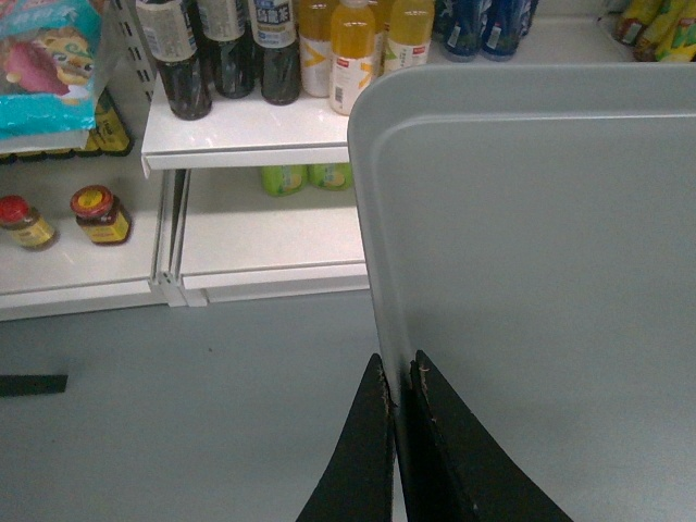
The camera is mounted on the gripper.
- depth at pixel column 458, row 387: 10.2 cm
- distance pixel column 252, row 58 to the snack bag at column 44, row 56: 28.5 cm
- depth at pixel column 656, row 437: 9.7 cm
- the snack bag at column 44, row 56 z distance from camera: 60.6 cm
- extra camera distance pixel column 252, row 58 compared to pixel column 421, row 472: 60.8 cm
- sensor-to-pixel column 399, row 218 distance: 13.0 cm
